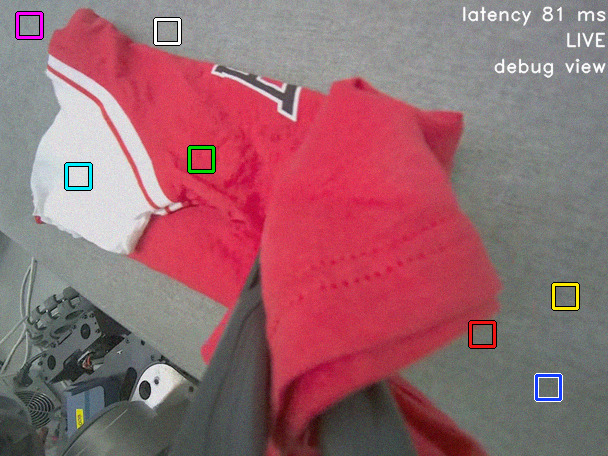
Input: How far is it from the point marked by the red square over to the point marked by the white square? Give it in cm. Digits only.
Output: 26.9
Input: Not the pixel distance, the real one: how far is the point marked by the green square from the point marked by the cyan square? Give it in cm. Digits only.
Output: 10.9
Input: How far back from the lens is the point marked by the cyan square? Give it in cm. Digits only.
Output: 21.8
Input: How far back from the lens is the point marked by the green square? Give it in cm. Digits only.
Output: 18.6
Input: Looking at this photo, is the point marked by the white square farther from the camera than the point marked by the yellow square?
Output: yes
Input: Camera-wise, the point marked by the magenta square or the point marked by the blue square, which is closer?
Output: point marked by the blue square
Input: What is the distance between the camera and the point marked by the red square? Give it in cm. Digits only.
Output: 14.1
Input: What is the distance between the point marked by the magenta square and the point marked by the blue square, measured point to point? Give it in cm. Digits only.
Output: 49.7
